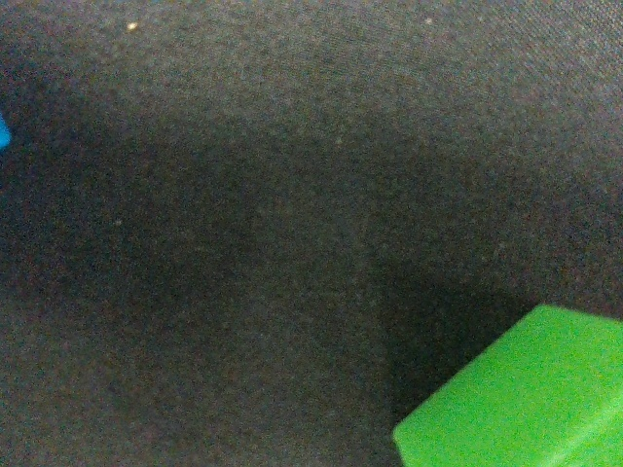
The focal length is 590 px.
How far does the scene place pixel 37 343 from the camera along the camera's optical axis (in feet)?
0.309

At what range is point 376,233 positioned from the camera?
93 millimetres

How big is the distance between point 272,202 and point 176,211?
0.050 feet

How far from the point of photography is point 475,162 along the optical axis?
9.3 centimetres

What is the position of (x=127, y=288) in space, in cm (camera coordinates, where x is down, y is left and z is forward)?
(0.9, 2.9, 9.4)

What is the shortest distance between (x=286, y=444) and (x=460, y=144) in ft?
0.179

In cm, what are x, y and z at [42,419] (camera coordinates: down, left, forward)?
(2.9, 4.3, 9.4)

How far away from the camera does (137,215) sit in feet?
0.308

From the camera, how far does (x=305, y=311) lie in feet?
0.307

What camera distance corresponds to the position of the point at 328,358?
93 mm

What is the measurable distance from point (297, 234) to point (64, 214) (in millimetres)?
37

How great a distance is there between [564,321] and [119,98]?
0.246 feet

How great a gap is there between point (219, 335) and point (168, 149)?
30 millimetres

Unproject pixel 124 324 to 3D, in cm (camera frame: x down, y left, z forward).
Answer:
(1.4, 3.0, 9.4)

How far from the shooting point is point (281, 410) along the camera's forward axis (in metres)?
0.094

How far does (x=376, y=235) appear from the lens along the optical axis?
0.093m

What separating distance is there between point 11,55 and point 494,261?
0.082 m

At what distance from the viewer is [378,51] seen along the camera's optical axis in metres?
0.093
